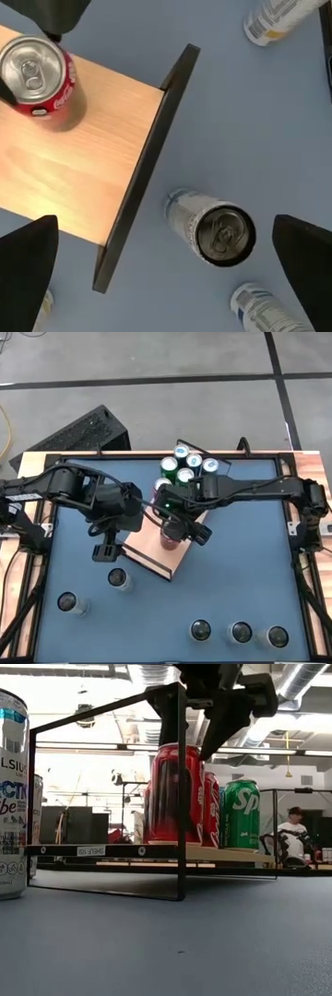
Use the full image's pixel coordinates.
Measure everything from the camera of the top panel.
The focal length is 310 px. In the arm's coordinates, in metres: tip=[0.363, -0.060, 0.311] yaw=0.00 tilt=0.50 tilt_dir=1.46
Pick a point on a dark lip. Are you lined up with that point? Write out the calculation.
Dark lip: pixel (140, 163)
Spot straight below the gripper: (132, 222)
Error right in the image ≈ -0.001 m
Error up in the image ≈ 0.046 m
Image right, in the arm's axes = (cos(yaw), sin(yaw)) = (cos(0.00), sin(0.00)) = (1.000, 0.000)
Image up, in the arm's axes = (-sin(yaw), cos(yaw)) = (0.000, 1.000)
Move = error right × image right + error up × image up = -0.001 × (1.000, 0.000) + 0.046 × (0.000, 1.000) = (-0.001, 0.046) m
New position = tip + move = (0.363, -0.060) + (-0.001, 0.046) = (0.362, -0.014) m
Distance to move = √((-0.001)² + 0.046²) = 0.046 m
Lined up (within 0.02 m)? 0.046 ≥ 0.02, so no
